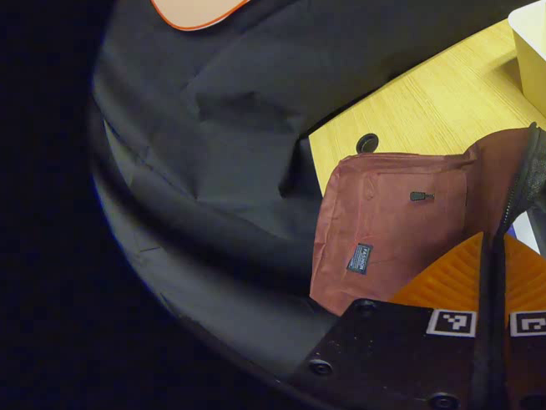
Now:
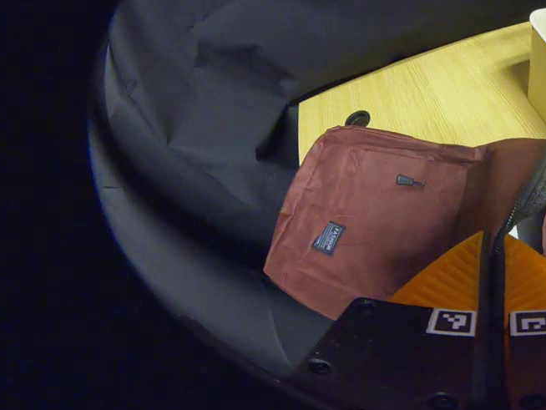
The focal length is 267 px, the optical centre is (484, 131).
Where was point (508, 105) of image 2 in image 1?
[506, 105]
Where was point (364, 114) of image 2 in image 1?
[372, 137]
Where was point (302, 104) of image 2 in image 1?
[312, 136]
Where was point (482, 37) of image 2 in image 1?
[470, 40]
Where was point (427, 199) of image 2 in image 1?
[445, 209]
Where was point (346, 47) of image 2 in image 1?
[340, 75]
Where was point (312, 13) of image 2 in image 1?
[300, 51]
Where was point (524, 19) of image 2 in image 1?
[505, 19]
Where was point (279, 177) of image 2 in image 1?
[306, 209]
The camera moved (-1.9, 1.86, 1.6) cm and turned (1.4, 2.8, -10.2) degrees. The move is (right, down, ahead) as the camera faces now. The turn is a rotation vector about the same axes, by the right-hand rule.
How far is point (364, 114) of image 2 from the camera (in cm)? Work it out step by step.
In image 1: (372, 137)
Lens distortion: too large to triangulate
Depth ≈ 51.6 cm
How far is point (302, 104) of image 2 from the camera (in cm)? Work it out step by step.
In image 1: (312, 136)
Lens distortion: too large to triangulate
Depth ≈ 55.1 cm
